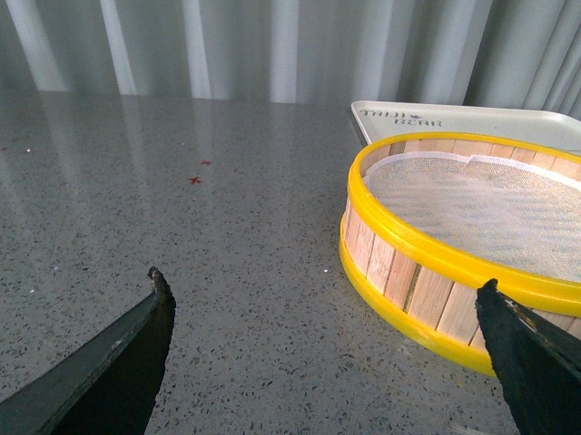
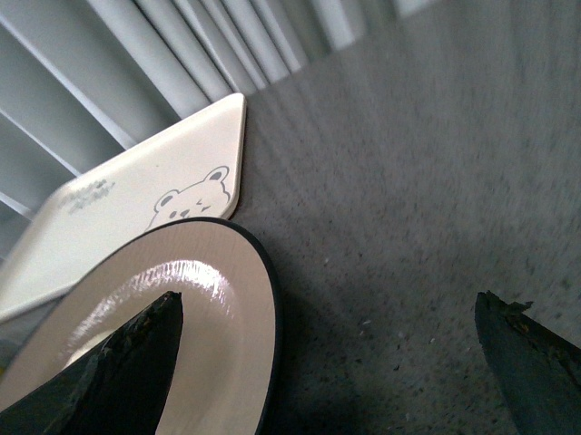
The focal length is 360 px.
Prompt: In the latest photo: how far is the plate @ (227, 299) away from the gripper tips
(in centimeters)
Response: 14.3 cm

